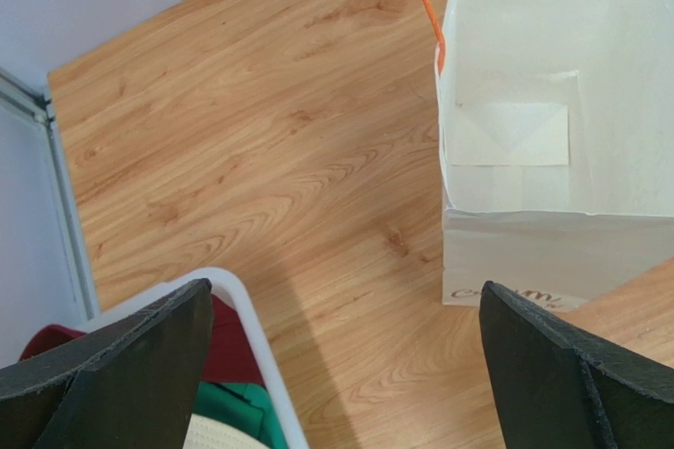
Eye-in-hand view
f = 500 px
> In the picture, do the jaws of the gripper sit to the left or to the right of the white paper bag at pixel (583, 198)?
left
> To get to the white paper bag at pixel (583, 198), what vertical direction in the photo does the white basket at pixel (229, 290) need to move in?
up
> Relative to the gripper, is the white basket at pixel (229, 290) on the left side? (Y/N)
Y
